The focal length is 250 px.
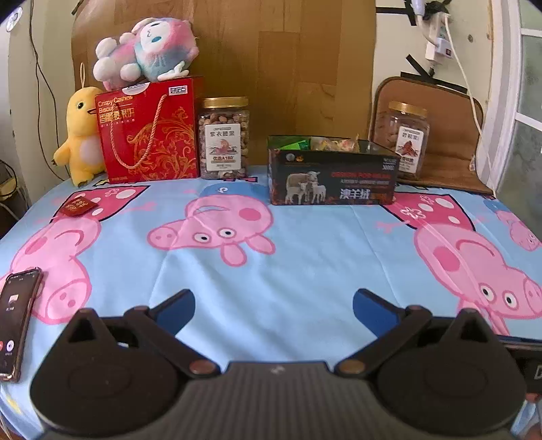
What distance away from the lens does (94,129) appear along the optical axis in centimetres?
38.2

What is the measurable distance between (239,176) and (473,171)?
0.679m

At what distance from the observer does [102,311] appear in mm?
190

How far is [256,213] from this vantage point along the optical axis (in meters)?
0.346

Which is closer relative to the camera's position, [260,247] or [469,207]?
[260,247]

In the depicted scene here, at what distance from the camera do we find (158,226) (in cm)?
30.8

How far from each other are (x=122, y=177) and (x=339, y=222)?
42.8 cm

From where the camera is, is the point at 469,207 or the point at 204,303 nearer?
the point at 204,303

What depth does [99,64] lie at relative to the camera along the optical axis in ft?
0.972

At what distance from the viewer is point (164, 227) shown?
308mm

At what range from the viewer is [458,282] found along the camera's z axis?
9.34 inches

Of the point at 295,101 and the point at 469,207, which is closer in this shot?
the point at 469,207

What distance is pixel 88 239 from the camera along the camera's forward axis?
277mm

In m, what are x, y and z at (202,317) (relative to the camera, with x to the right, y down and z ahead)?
(-0.064, 0.073, 0.201)

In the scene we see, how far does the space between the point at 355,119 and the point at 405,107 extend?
0.136 m

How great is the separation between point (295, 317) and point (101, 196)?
0.417m

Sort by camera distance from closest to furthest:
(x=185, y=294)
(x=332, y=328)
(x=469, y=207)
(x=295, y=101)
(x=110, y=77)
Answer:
(x=185, y=294) → (x=332, y=328) → (x=110, y=77) → (x=469, y=207) → (x=295, y=101)

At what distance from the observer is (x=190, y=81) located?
35.7 cm

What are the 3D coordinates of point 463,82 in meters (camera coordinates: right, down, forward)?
(0.513, -0.414, 0.454)

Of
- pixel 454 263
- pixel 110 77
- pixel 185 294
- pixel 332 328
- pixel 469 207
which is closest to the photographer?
pixel 185 294

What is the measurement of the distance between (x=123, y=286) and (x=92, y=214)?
20.1 cm

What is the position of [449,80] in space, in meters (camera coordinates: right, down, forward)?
(0.453, -0.402, 0.458)

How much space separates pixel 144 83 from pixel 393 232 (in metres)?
0.478
